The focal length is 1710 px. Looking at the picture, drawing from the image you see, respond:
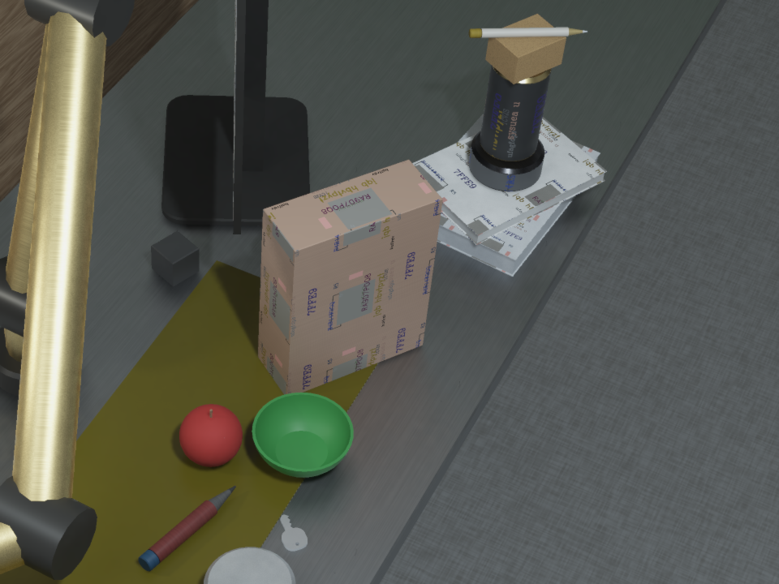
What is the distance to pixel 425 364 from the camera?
1821 millimetres

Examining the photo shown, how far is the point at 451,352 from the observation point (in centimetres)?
183.5

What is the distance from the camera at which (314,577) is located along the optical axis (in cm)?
162.3

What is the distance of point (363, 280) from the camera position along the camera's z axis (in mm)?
1702

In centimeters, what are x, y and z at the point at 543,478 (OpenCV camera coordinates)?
(23.8, 28.9, 264.0)

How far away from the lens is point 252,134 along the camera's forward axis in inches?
76.87

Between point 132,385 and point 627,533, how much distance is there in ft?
3.481

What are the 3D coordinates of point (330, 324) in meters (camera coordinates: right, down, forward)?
(-0.059, 0.032, 1.722)

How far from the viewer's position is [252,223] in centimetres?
194.1

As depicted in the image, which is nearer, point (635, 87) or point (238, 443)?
point (238, 443)

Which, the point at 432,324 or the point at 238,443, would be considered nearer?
the point at 238,443

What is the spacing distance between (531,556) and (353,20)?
85.0 cm

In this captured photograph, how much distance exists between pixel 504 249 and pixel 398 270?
22.6cm

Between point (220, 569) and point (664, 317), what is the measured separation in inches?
58.20

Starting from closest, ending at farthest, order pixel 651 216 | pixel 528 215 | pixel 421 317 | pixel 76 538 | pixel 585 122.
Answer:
pixel 76 538
pixel 421 317
pixel 528 215
pixel 585 122
pixel 651 216

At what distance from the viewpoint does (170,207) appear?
6.371 feet

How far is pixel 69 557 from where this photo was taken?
1481 millimetres

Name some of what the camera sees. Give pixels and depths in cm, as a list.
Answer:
- box [346,276]: 168.3 cm
- can [513,115]: 188.5 cm
